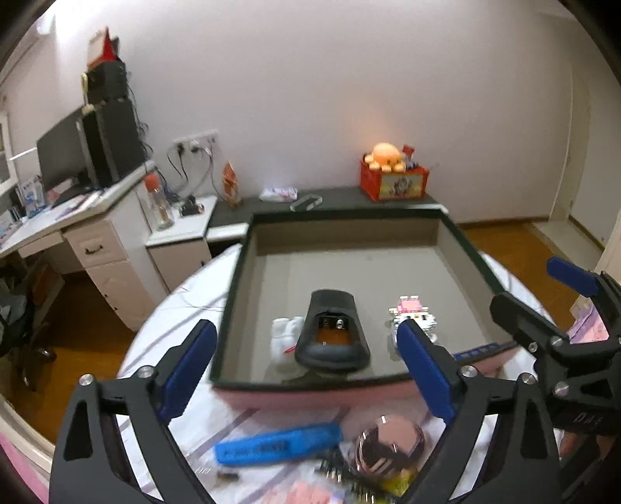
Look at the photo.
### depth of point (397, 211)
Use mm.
310 mm

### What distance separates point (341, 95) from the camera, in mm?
970 mm

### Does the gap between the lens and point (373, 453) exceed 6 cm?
yes

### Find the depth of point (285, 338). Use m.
0.170 m

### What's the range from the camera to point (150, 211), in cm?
90.7 cm

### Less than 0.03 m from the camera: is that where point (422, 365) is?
no

